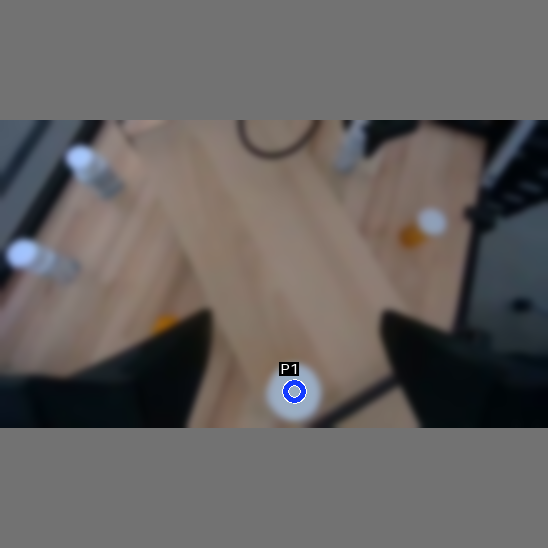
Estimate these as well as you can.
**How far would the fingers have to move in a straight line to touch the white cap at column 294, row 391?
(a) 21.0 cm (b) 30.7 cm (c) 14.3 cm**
c

